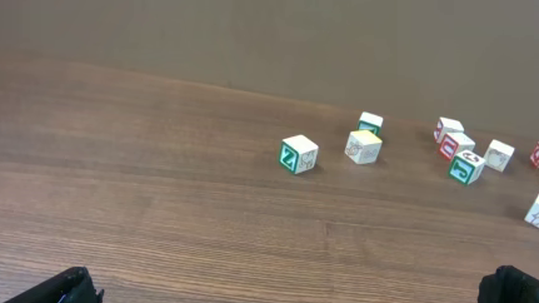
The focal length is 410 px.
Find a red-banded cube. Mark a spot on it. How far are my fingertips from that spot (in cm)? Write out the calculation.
Where the fingertips would meet: pixel (290, 288), depth ≈ 9.5 cm
Red-banded cube: pixel (457, 143), depth ≈ 54.3 cm
Ahead = object depth - fingertip depth = 54.3 - 9.5 = 44.8 cm
Right of the fingertips ≈ 21.9 cm
Down from the fingertips ≈ -3.6 cm
Total distance = √(ahead² + right² + down²) = √(44.8² + 21.9² + (-3.6)²) = 50.0 cm
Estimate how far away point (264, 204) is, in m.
0.397
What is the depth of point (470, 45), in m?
0.599
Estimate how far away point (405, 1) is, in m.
0.566
